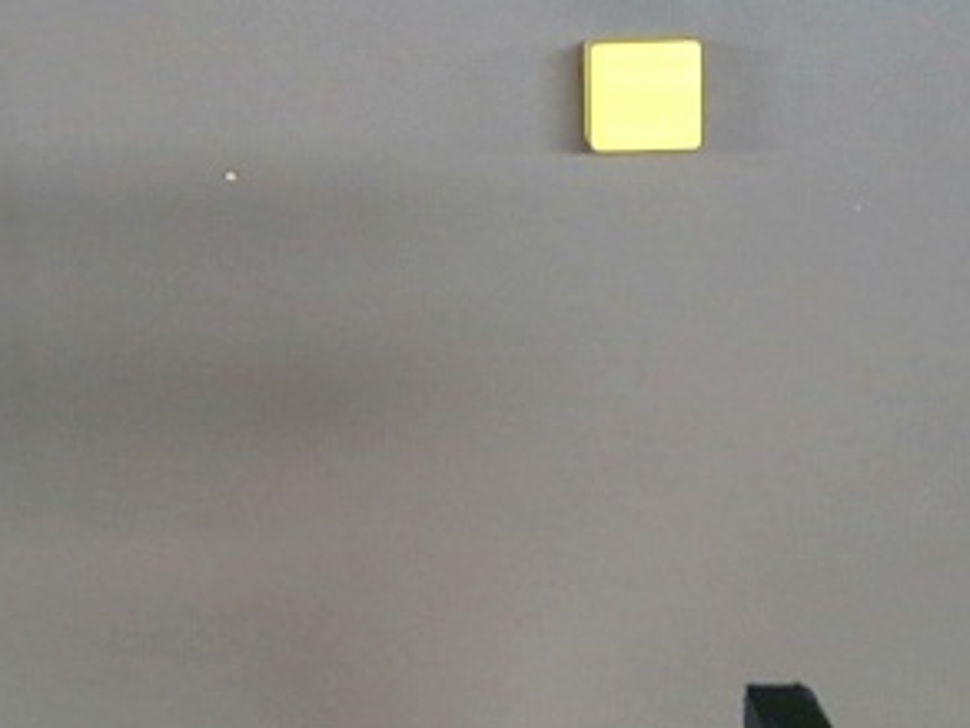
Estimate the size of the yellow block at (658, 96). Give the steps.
Real size ~ 5.2 cm
Endpoints: (586, 96), (702, 96)
Apparent size = 702 - 586 = 116 px
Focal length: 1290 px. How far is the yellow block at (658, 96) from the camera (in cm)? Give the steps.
Distance = focal length * real size / apparent size = 1290 * 5.2 / 116 = 57.8 cm
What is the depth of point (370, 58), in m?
0.632
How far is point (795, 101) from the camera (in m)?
0.627
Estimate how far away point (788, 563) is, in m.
0.672
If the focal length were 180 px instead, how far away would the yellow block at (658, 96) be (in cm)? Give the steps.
Distance = focal length * real size / apparent size = 180 * 5.2 / 116 = 8.1 cm
